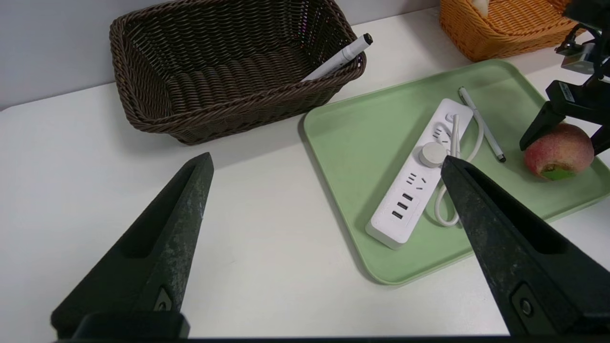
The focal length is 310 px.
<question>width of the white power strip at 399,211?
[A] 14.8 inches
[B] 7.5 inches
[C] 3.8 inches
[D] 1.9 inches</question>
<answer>D</answer>
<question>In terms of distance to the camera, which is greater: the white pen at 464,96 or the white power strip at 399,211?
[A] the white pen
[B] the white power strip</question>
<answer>A</answer>
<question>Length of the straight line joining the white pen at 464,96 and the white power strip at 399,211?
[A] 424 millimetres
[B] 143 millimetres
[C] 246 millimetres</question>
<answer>C</answer>
